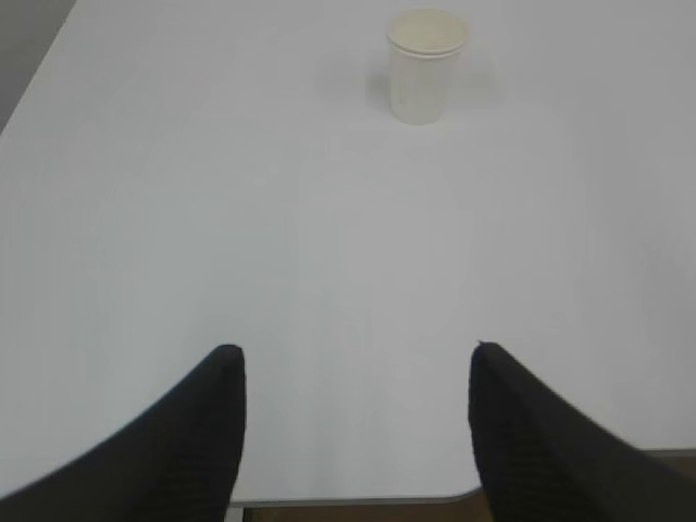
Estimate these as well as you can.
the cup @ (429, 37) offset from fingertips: right 0.07 m, up 0.07 m, forward 0.44 m
